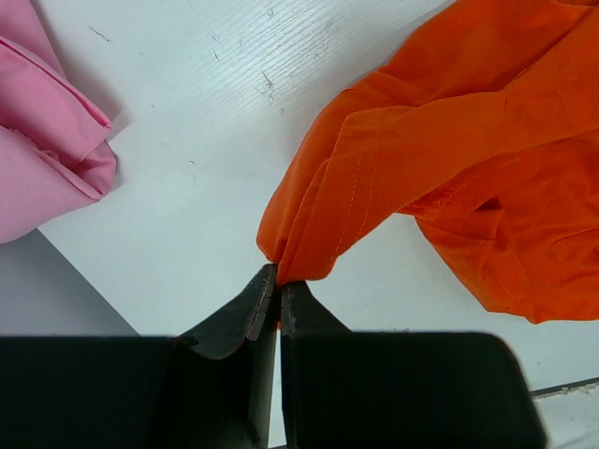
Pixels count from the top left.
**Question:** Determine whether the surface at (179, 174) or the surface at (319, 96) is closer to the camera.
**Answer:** the surface at (319, 96)

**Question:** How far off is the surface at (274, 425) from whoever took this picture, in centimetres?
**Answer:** approximately 9.5 cm

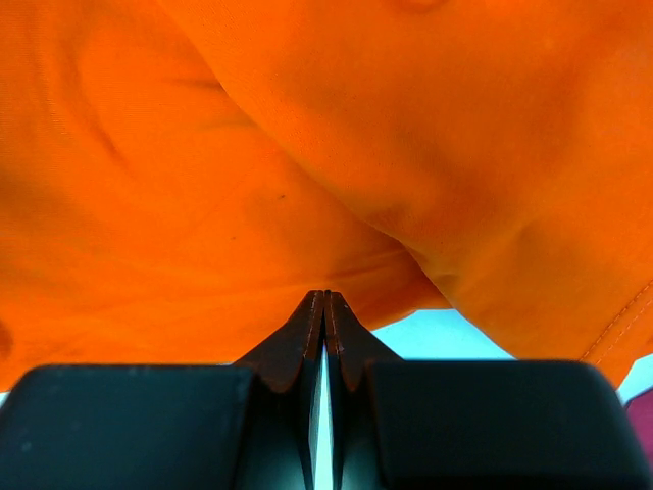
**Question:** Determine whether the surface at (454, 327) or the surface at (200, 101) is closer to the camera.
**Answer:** the surface at (200, 101)

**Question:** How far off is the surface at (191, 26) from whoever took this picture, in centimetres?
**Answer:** approximately 10.5 cm

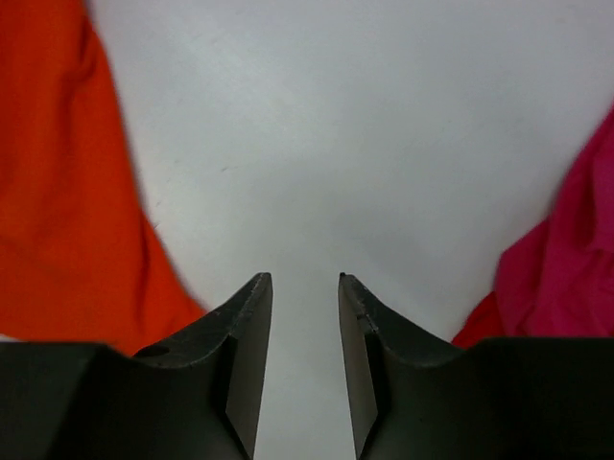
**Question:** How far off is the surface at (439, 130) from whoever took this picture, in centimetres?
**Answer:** approximately 28.3 cm

